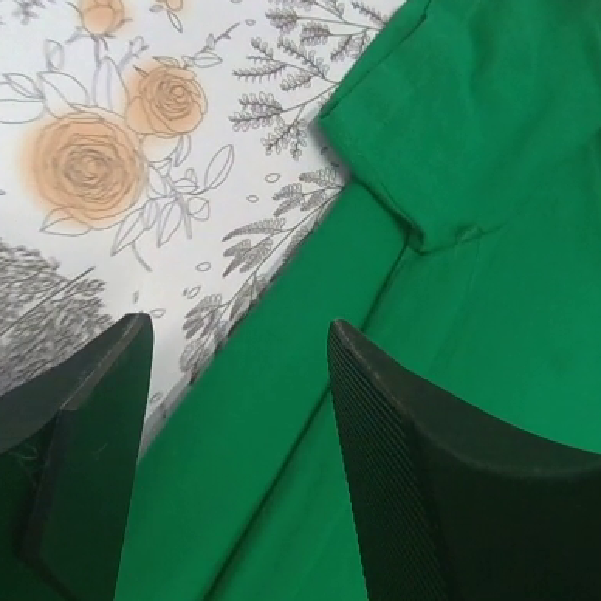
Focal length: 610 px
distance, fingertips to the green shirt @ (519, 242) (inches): 8
